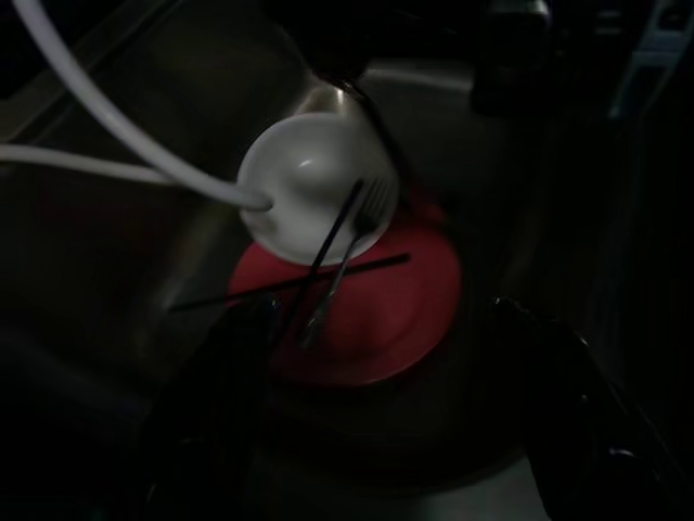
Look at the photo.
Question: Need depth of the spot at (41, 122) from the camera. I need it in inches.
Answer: Looks like 12.3 in.

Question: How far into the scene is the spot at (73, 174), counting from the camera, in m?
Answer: It's about 0.329 m away.

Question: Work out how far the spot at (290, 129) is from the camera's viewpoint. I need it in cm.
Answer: 46.7 cm.

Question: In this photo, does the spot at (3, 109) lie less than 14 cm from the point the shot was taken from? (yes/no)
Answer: No

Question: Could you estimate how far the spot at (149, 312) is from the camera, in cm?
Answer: Close to 41.1 cm.

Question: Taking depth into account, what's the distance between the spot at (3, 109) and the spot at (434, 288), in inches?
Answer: They're about 14.2 in apart.

